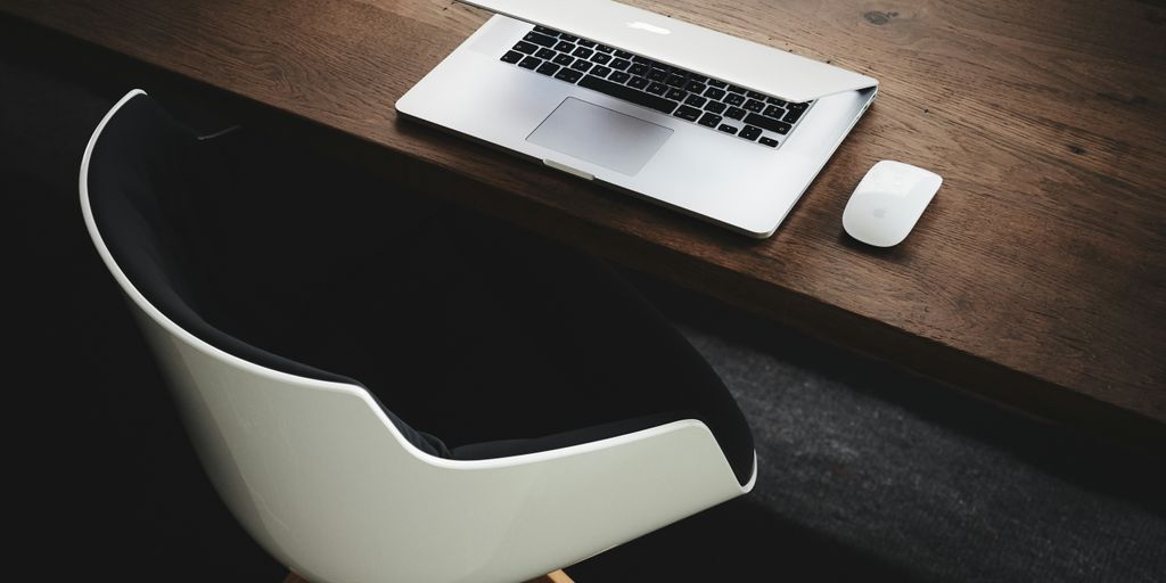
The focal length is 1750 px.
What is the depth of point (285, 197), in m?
1.539
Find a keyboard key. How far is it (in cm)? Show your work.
Location: (627, 93)
Edge pixels: (573, 71), (675, 106)
Apparent size = √((675 - 573)² + (106 - 71)²) = 108 px
Physical size ≈ 9.3 cm
Depth = focal length · physical size / apparent size = 1750 · 9.3 / 108 = 150.7 cm
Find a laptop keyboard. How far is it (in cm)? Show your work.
Location: (658, 87)
Edge pixels: (516, 44), (795, 126)
Apparent size = √((795 - 516)² + (126 - 44)²) = 291 px
Physical size ≈ 25.2 cm
Depth = focal length · physical size / apparent size = 1750 · 25.2 / 291 = 151.5 cm
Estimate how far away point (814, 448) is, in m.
2.039
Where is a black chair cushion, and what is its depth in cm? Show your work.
Location: (392, 296)
Edge pixels: (89, 175), (750, 436)
Apparent size = √((750 - 89)² + (436 - 175)²) = 711 px
Physical size ≈ 63.0 cm
Depth = focal length · physical size / apparent size = 1750 · 63.0 / 711 = 155.1 cm
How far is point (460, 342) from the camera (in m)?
1.581
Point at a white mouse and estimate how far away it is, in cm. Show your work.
Location: (888, 203)
Edge pixels: (851, 236), (927, 171)
Apparent size = √((927 - 851)² + (236 - 171)²) = 100 px
Physical size ≈ 8.0 cm
Depth = focal length · physical size / apparent size = 1750 · 8.0 / 100 = 140.0 cm
